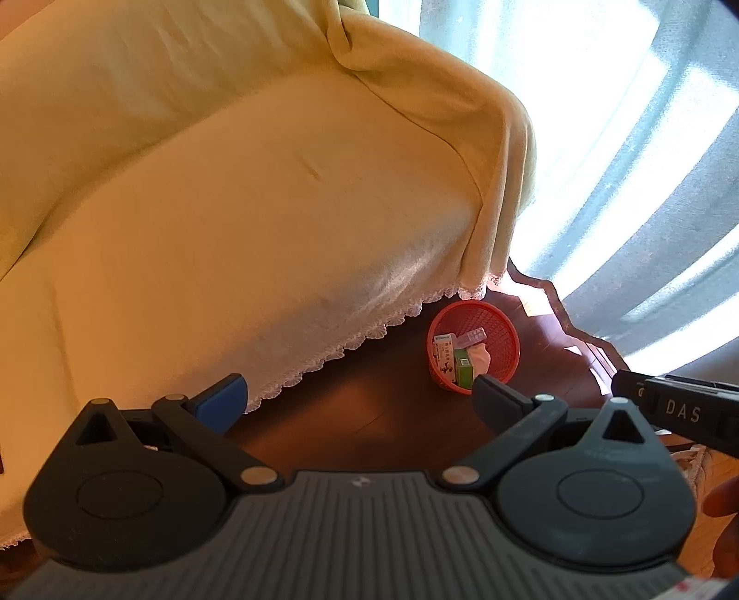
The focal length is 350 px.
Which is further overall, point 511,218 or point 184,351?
point 511,218

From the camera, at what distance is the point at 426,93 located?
0.61 m

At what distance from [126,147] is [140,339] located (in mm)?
446

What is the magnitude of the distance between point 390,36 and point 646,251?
2.304 ft

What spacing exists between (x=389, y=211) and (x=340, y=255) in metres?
0.12

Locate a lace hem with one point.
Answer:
(336,353)

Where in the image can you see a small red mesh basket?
(501, 332)

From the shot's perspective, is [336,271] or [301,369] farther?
[301,369]

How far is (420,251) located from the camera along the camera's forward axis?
59.2 cm

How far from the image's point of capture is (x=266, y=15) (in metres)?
0.56

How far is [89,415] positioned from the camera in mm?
72

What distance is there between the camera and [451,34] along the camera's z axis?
1.951ft

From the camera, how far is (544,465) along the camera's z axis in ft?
0.20

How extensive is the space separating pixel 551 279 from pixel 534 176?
0.35 metres

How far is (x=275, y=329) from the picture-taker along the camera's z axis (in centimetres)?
50.9

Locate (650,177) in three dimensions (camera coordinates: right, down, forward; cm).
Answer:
(53.4, -21.5, 45.5)

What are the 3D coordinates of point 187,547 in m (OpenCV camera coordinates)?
(-0.029, 0.042, 0.040)

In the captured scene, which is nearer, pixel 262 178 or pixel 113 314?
pixel 113 314

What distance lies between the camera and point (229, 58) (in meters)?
0.60
